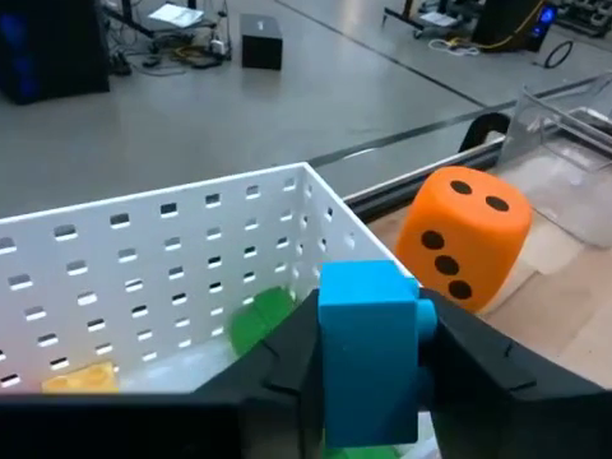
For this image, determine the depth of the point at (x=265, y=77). 2.73 metres, roughly.
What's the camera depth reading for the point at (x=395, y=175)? 2.01 metres.
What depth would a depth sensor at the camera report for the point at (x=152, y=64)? 2.67 metres.
